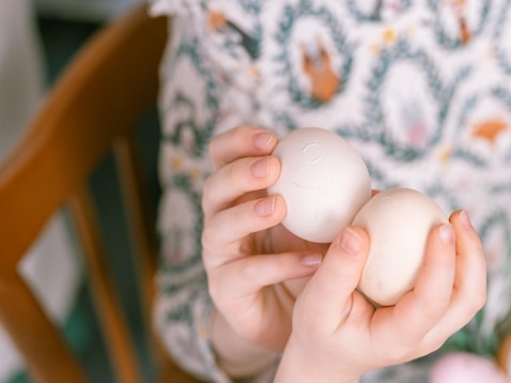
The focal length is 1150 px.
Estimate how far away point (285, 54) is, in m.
0.681
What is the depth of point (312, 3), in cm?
66.9
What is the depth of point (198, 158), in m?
0.720
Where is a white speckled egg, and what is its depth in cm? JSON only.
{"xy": [320, 183], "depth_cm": 51.1}
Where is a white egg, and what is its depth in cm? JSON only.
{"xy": [396, 241], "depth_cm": 48.8}
